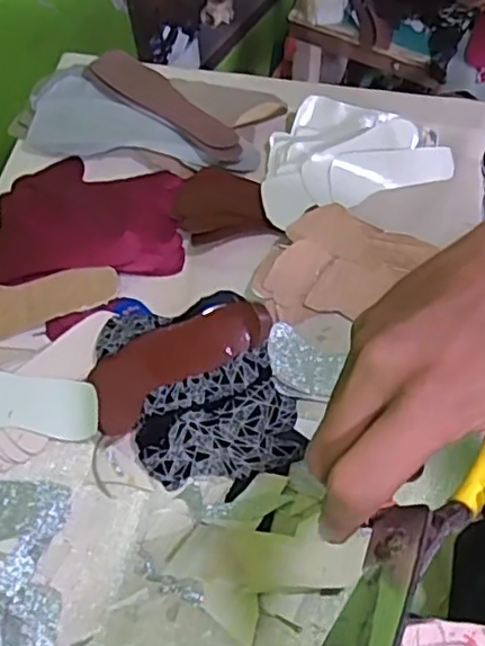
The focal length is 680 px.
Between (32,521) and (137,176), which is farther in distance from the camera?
(137,176)

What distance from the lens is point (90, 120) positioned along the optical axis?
87.1 cm

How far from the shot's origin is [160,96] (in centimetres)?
89.5

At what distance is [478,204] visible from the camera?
84.6 cm

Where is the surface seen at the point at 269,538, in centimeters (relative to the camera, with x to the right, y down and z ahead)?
(2.7, 20.0, 64.7)

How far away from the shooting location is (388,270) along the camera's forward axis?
0.765m

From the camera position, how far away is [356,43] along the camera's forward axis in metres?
1.172

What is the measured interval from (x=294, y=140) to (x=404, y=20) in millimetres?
485

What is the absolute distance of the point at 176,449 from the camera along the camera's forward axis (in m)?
0.687

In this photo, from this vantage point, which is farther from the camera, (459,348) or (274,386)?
(274,386)

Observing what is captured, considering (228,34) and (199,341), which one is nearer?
(199,341)

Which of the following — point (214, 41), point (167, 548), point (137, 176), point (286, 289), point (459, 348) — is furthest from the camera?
point (214, 41)

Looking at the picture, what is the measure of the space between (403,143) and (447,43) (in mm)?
390

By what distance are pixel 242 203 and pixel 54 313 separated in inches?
9.98

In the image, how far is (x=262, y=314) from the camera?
27.84 inches

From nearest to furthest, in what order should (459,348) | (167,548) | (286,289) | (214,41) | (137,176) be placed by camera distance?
(459,348), (167,548), (286,289), (137,176), (214,41)

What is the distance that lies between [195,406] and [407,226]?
35.4 cm

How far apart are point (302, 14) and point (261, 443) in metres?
0.832

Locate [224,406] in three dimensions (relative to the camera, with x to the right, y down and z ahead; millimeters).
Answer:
(-16, 84, 699)

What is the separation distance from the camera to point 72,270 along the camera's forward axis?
773 mm

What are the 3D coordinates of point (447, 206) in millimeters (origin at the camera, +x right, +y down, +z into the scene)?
(261, -148, 831)

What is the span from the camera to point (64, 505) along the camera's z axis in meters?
0.673

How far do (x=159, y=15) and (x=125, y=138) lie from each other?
30.20 inches
